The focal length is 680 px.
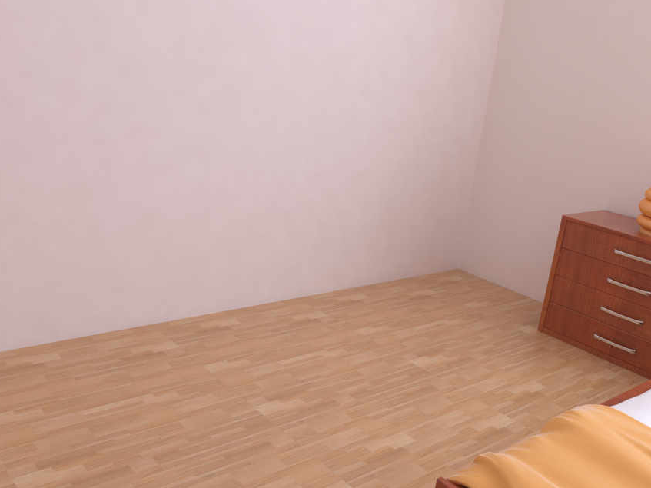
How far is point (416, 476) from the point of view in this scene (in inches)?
85.0

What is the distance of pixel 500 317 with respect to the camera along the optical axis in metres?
3.63

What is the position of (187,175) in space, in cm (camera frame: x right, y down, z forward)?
(-59, -29, 297)

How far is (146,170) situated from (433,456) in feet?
5.26

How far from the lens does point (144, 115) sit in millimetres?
2770

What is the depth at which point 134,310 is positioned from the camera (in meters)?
2.99

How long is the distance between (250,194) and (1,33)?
4.00 ft

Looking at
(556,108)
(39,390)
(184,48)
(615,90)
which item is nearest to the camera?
(39,390)

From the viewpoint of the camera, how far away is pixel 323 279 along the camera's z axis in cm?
366

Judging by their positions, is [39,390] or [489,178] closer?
[39,390]

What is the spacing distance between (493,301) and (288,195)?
137 centimetres

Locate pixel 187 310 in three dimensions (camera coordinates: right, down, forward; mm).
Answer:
(-634, 309, 3166)

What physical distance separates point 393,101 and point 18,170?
6.21ft

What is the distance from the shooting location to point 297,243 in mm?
3468

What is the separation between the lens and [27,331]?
2.72 m

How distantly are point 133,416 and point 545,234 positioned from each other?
8.35 ft

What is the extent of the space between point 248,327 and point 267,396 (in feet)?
2.09

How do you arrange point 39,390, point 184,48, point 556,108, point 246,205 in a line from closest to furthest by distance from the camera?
point 39,390
point 184,48
point 246,205
point 556,108

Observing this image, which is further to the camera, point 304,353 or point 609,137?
point 609,137

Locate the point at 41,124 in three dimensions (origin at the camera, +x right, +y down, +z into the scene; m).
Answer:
(-1.03, -0.43, 2.53)

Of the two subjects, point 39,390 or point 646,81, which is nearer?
point 39,390

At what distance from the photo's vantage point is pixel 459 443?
7.77 feet

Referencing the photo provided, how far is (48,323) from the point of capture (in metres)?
2.76
